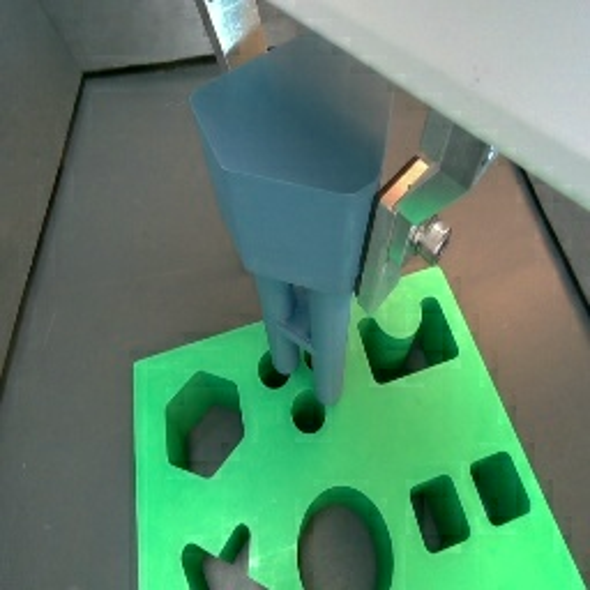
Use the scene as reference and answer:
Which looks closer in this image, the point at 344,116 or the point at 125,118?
the point at 344,116

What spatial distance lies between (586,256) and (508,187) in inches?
3.45

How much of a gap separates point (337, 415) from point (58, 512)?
205mm

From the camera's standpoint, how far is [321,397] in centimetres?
22.0

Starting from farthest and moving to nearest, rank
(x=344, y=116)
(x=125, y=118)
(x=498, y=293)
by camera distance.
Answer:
(x=125, y=118) > (x=498, y=293) > (x=344, y=116)

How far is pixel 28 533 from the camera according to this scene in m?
0.249

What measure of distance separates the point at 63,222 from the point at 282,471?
0.993ft

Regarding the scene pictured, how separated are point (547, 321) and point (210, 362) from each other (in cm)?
28.2

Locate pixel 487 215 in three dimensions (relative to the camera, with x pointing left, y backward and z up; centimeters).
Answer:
(-19.8, -35.5, 6.1)

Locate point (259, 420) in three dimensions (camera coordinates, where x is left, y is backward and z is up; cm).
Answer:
(1.8, -22.8, -5.8)

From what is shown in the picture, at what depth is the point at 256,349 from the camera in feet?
0.814

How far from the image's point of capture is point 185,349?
0.249 metres

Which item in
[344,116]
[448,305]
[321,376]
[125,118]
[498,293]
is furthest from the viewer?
[125,118]

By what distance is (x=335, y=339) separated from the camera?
18.0cm

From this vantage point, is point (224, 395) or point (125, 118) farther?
point (125, 118)

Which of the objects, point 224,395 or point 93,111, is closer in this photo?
point 224,395

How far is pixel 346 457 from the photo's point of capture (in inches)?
8.57

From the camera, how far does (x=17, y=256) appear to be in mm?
328

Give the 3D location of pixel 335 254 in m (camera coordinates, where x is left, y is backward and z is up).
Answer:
(-0.018, -0.135, 0.012)

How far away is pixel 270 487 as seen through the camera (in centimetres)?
21.2

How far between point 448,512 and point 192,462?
0.572 feet

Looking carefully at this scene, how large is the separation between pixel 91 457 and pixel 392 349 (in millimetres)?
233

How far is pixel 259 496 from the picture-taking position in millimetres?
210
